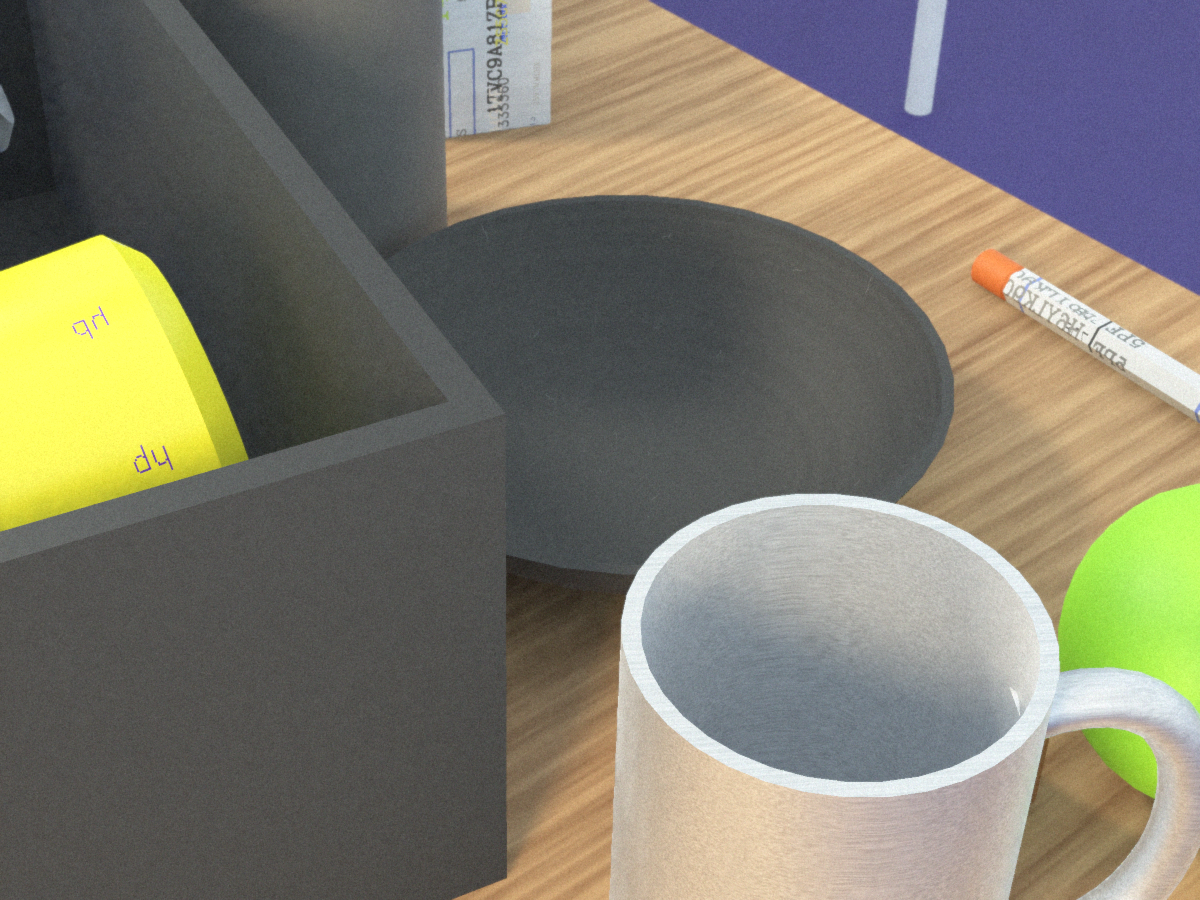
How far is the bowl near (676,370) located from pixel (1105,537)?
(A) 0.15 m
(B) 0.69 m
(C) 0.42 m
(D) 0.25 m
A
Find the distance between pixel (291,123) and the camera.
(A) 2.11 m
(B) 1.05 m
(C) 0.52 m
C
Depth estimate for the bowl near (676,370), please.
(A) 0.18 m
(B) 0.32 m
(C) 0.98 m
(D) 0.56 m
D
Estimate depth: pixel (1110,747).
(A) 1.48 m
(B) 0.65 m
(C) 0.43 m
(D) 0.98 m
C
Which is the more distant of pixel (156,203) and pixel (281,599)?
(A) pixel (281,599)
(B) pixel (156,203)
B
